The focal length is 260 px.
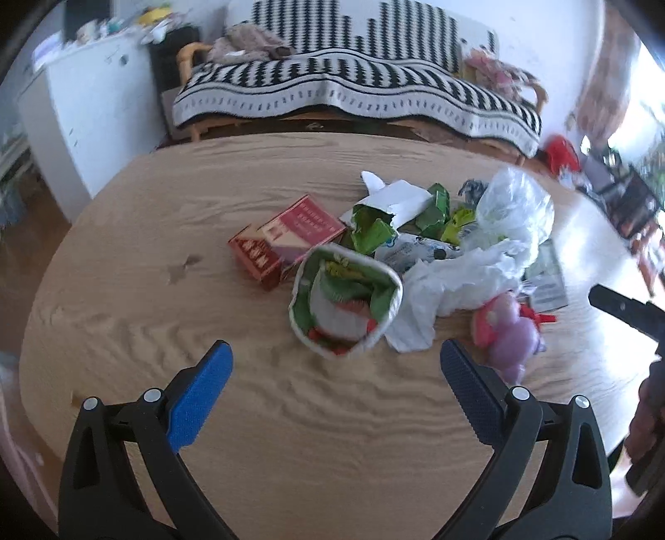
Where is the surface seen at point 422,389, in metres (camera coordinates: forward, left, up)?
(0.173, -0.068, -0.092)

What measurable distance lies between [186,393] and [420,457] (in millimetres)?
164

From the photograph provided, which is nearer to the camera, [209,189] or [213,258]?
[213,258]

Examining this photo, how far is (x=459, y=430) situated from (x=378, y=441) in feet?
0.212

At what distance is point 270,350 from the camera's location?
18.7 centimetres

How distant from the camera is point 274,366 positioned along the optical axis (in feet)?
0.588

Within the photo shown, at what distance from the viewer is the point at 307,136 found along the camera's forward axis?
39.3 cm

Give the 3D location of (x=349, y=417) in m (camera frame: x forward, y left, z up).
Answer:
(0.160, -0.011, -0.105)

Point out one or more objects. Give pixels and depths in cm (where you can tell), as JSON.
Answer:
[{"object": "oval wooden table", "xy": [175, 332], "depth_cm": 18.7}, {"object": "sofa", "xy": [358, 92], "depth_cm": 76.8}, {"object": "white cabinet", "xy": [92, 112]}]

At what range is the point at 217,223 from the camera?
263 mm

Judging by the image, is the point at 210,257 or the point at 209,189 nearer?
the point at 210,257

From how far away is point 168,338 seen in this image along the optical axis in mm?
183

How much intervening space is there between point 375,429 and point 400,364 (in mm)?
54

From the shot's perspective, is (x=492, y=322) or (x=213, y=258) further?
(x=213, y=258)

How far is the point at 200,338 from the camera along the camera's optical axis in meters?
0.187

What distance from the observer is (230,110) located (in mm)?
794

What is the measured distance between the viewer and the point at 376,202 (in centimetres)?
22.4

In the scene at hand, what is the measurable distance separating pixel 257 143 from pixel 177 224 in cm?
20.3
